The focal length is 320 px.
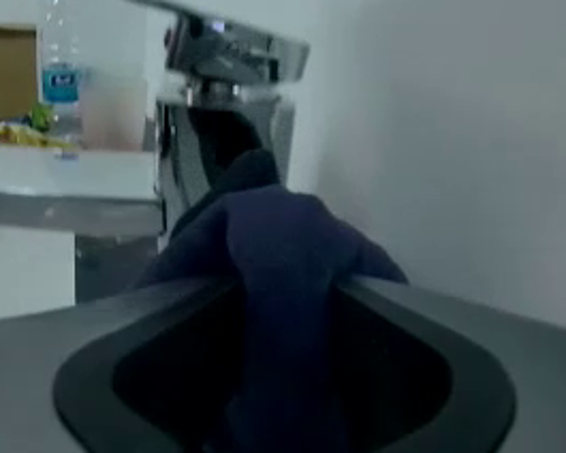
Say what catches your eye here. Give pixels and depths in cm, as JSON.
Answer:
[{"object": "dark cloth", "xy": [270, 223], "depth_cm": 10.4}, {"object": "faucet", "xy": [223, 60], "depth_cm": 9.7}]

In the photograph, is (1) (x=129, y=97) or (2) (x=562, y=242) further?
(1) (x=129, y=97)

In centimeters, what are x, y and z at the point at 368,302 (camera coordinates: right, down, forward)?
(2.3, 2.1, 8.8)

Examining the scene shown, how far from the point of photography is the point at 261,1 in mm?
181

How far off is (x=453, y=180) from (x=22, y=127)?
0.378 meters

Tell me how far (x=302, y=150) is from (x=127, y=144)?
0.230 metres

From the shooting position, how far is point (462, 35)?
8.8 cm

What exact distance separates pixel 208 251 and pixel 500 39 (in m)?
0.115

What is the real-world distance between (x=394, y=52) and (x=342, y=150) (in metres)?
0.053

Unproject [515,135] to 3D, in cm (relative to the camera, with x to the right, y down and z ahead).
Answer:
(7.3, -2.4, 8.5)

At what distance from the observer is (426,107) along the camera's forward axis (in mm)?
110

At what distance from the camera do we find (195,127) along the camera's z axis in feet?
0.367

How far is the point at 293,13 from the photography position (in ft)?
0.517

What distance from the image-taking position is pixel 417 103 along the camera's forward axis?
4.41 inches

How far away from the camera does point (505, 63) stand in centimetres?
8.0

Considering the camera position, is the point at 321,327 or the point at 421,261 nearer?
the point at 321,327

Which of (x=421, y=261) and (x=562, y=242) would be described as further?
(x=421, y=261)

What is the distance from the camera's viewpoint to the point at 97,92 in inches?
11.10
